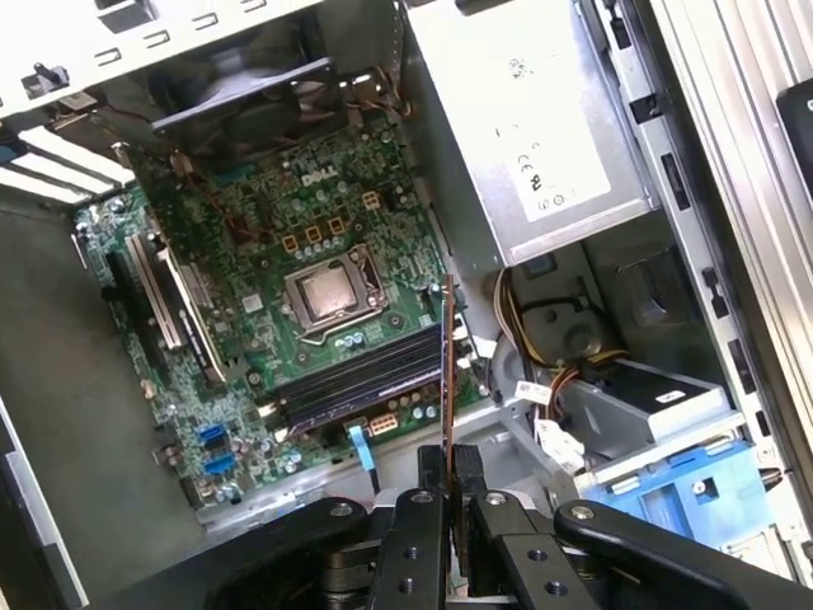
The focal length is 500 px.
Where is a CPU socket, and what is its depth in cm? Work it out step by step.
Position in the image: (334, 292)
Edges: (293, 311), (377, 275)
Apparent size = √((377 - 293)² + (311 - 275)²) = 91 px
Actual size ≈ 6.8 cm
Distance from the camera = focal length · actual size / apparent size = 500 · 6.8 / 91 = 37.4 cm
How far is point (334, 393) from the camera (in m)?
0.371
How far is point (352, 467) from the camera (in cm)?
39.3
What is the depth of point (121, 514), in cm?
30.4
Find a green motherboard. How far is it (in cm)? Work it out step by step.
Position in the image: (300, 254)
Edges: (126, 347), (433, 236)
Apparent size = √((433 - 126)² + (347 - 236)²) = 326 px
Actual size ≈ 24.4 cm
Distance from the camera = focal length · actual size / apparent size = 500 · 24.4 / 326 = 37.4 cm
